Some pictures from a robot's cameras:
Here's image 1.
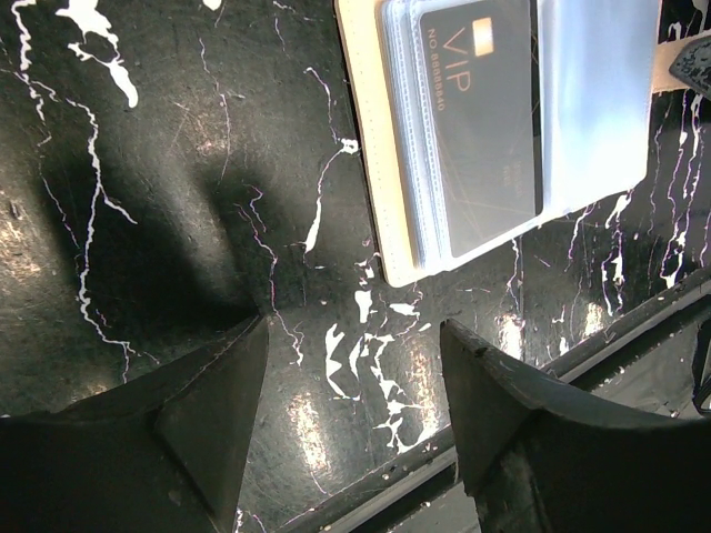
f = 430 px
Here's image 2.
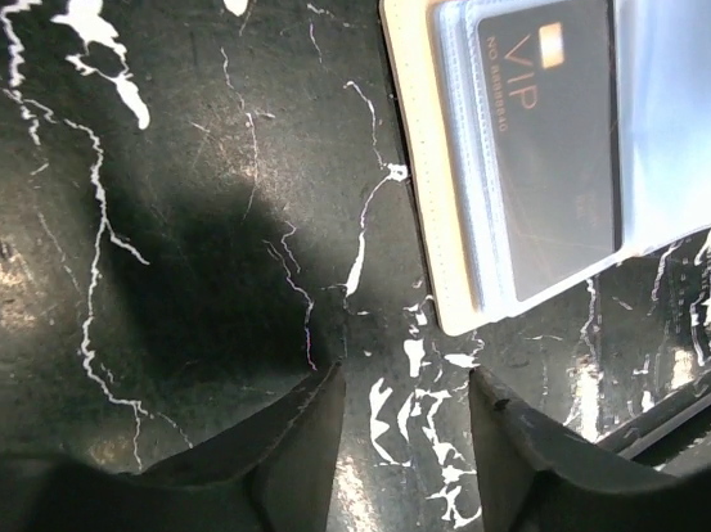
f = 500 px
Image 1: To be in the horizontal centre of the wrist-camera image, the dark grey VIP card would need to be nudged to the left.
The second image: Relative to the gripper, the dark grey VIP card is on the right.
